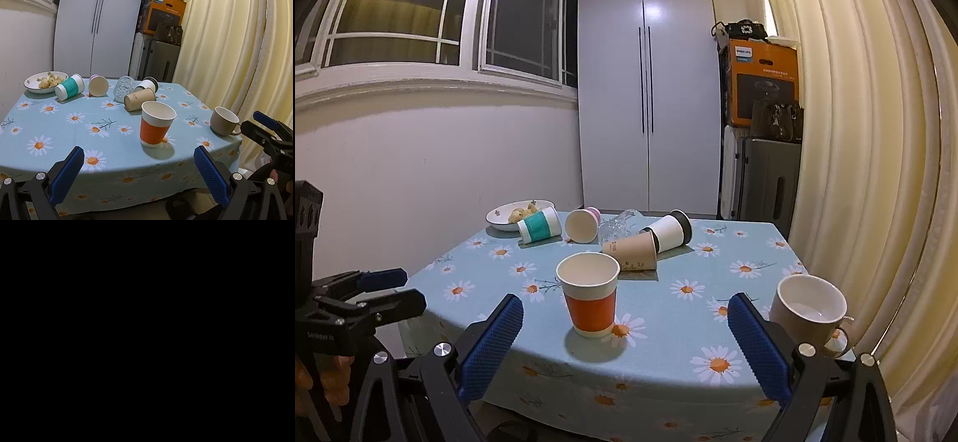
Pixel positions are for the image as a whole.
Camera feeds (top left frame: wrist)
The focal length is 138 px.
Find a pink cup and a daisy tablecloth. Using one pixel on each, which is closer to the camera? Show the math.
Pink cup: at (98, 85), depth ≈ 47.4 cm
Daisy tablecloth: at (68, 129), depth ≈ 31.2 cm
Compare the depths: 31.2 < 47.4
Closer to the camera: daisy tablecloth
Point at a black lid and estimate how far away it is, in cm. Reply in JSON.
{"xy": [154, 82], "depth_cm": 54.6}
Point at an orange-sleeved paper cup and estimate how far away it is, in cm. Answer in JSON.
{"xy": [155, 124], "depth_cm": 27.6}
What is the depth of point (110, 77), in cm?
179.2
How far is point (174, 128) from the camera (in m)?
0.401
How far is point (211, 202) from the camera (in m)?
0.556
